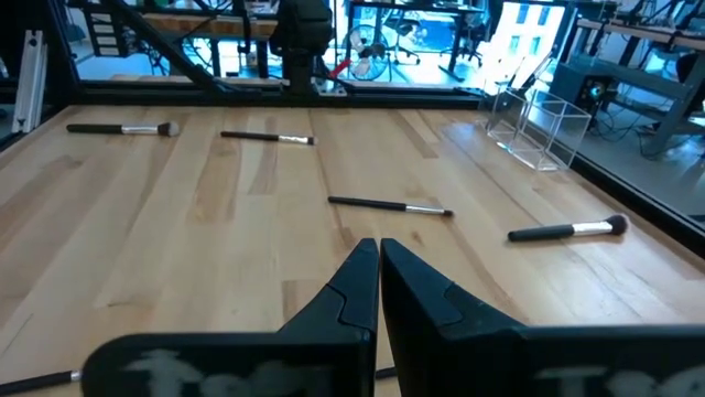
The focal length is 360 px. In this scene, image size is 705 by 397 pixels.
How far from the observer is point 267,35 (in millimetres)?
1493

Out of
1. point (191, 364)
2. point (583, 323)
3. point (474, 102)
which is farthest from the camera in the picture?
point (474, 102)

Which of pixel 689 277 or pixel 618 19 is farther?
pixel 618 19

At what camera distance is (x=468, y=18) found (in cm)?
434.9

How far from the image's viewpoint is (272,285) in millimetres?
276

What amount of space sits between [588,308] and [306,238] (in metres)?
0.238

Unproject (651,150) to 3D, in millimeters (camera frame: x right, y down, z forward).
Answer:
(2331, -346, 2742)

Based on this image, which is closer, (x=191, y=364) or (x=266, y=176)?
(x=191, y=364)

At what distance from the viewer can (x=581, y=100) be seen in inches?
117.06

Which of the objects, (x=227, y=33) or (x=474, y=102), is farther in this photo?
(x=227, y=33)

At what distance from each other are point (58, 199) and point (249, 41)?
1312mm

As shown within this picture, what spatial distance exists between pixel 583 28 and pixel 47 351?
4197 mm

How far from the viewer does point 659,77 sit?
2.655 m

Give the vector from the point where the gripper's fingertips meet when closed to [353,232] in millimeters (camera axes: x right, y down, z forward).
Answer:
(-8, 16, 232)

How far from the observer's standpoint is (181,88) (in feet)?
1.971

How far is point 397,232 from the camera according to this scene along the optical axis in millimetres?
346

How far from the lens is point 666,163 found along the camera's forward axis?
262.6 cm

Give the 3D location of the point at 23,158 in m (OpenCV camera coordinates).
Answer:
(-0.375, -0.042, 0.407)

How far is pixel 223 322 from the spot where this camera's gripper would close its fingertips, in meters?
0.180

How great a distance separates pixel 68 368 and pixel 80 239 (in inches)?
5.08

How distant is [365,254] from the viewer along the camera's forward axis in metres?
0.093

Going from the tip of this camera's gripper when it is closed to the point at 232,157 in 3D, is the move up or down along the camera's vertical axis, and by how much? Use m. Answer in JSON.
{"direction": "up", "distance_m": 0.066}

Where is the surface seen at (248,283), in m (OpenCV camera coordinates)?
(-0.078, 0.068, 0.275)

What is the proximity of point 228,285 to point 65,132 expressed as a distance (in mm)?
380

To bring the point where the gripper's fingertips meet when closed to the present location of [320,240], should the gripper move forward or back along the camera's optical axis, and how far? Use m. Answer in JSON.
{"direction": "forward", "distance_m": 0.217}

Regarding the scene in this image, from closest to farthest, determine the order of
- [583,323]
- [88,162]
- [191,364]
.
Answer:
[191,364] < [583,323] < [88,162]

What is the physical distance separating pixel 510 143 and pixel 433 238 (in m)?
0.276
